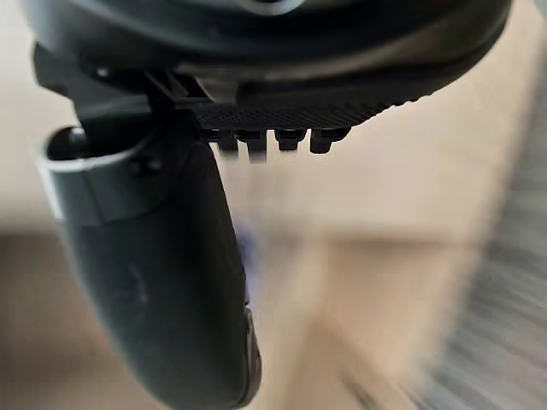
From the lens, pixel (x=340, y=125) is about 8 centimetres away.
Between pixel (x=345, y=123) and pixel (x=158, y=191), the greater distance from the camera belongs to pixel (x=345, y=123).
The depth of pixel (x=240, y=393) is 8 centimetres.
The depth of pixel (x=215, y=108) is 6 centimetres.
